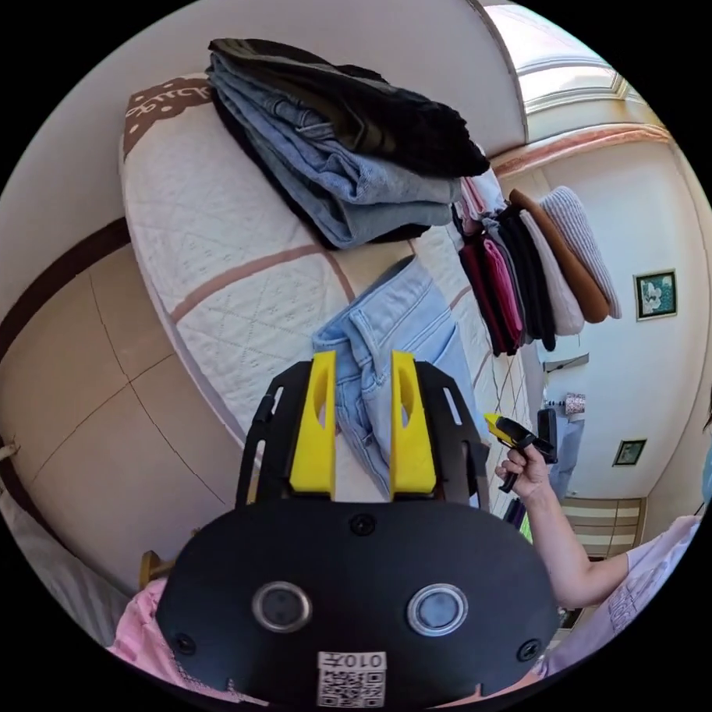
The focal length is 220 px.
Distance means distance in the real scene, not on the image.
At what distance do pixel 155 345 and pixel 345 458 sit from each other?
0.69 metres

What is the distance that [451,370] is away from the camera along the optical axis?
1.015 feet

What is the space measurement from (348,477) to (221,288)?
0.847 ft

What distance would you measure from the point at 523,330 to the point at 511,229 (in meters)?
0.27

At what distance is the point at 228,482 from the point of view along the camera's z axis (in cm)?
62.0

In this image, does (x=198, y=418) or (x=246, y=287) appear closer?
(x=246, y=287)

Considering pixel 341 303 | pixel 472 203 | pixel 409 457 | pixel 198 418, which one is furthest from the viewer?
pixel 198 418

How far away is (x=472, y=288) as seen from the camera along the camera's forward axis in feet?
1.70

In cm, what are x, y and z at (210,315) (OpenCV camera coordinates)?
(-14.0, -3.9, 18.1)

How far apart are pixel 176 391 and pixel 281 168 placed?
702 mm

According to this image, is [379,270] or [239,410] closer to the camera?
[239,410]

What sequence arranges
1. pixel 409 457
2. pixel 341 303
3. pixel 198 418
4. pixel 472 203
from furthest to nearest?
pixel 198 418 > pixel 472 203 > pixel 341 303 > pixel 409 457

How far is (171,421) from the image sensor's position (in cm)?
53.9

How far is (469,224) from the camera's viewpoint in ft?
1.66

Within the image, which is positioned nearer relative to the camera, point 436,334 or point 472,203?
point 436,334

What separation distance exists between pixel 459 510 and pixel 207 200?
0.30 metres

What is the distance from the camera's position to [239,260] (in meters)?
0.19

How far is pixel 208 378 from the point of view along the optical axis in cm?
20.1

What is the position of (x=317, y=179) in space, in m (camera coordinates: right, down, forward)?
(-0.034, -0.155, 0.155)

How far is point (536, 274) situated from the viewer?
39.2 centimetres

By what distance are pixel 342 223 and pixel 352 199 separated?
0.04m

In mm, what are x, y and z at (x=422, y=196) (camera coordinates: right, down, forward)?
(73, -173, 197)

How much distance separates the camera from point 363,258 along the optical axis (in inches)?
11.07
